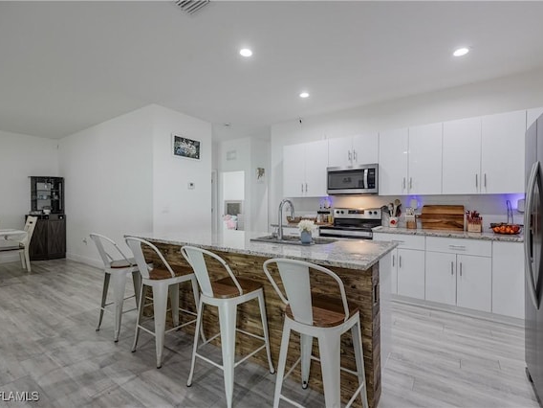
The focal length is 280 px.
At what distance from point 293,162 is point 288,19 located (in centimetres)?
257

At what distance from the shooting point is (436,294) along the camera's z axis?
3.19 metres

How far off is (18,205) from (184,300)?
19.6 feet

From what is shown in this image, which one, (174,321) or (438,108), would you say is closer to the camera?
(174,321)

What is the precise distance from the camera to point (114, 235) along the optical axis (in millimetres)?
4993

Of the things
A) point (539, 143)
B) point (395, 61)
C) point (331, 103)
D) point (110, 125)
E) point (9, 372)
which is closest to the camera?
point (539, 143)

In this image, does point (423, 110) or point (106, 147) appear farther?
point (106, 147)

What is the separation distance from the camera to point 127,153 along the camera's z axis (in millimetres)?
4776

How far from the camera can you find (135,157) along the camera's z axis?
4.62 m

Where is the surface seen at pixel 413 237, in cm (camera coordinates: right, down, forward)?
(174, 40, 334)

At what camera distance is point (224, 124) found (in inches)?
212

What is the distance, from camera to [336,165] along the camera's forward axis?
4246mm

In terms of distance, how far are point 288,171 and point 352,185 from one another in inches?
47.2

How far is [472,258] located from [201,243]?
2.89 meters

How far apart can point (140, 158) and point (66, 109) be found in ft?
4.95

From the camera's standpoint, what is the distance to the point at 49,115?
5.00m

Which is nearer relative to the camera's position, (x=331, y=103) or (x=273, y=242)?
(x=273, y=242)

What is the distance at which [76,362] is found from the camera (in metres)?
2.25

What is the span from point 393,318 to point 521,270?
137cm

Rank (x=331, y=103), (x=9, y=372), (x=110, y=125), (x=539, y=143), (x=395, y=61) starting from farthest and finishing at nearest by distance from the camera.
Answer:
(x=110, y=125), (x=331, y=103), (x=395, y=61), (x=9, y=372), (x=539, y=143)

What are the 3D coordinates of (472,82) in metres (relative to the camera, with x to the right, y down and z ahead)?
(2.56, -1.53, 3.44)

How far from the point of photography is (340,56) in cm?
285

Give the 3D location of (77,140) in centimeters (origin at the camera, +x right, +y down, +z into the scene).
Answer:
(-416, -137, 609)
